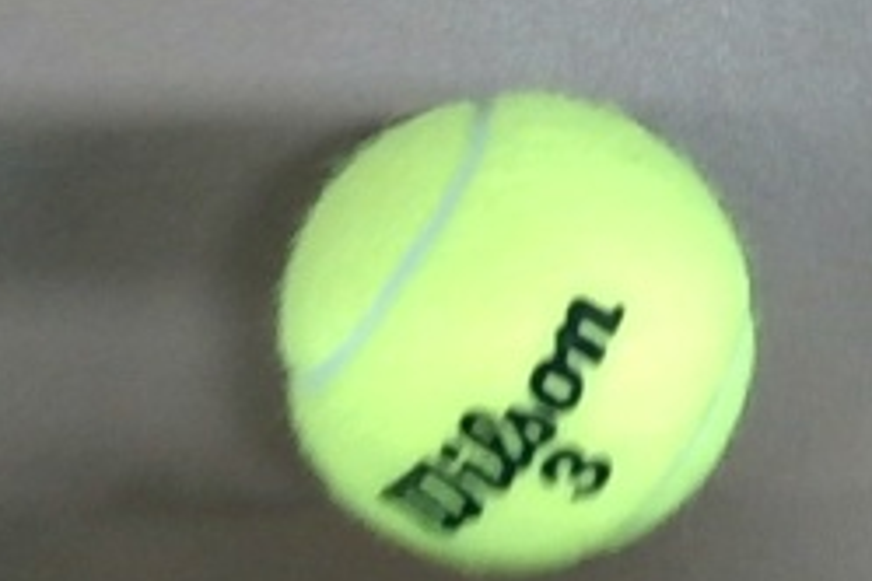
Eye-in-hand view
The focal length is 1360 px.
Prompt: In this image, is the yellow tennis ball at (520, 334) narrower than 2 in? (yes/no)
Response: No.

